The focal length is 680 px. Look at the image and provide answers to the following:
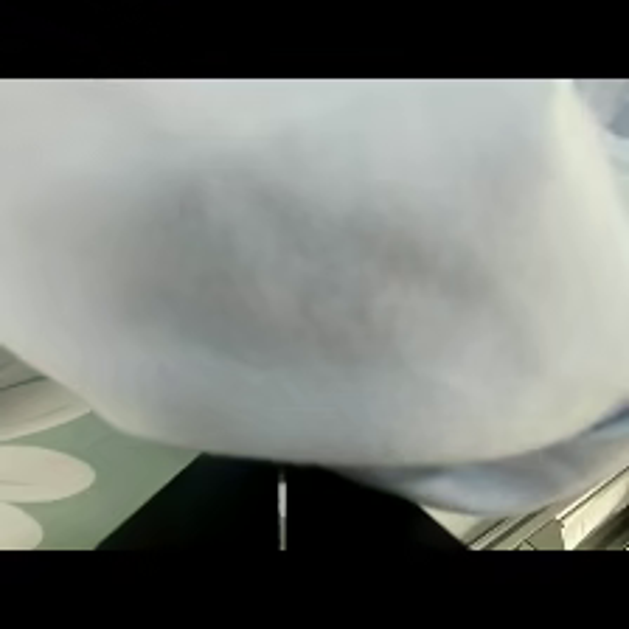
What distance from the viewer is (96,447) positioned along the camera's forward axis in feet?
0.525

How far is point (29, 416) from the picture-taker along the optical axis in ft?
0.476

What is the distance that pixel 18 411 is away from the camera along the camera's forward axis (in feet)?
0.469

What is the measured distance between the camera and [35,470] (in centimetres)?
15.4

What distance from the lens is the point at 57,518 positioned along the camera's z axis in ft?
0.539

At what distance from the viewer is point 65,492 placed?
0.533 feet

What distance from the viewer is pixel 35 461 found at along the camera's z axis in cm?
15.3
